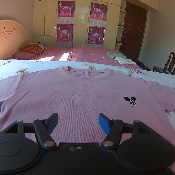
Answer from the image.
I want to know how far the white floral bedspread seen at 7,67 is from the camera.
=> It's about 372 mm away.
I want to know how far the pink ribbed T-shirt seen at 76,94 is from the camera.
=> It's about 285 mm away.
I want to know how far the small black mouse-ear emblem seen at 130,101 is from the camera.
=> It's about 290 mm away.
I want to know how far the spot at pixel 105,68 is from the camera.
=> It's about 450 mm away.
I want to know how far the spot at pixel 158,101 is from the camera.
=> It's about 304 mm away.
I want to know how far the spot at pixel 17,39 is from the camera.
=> It's about 1242 mm away.
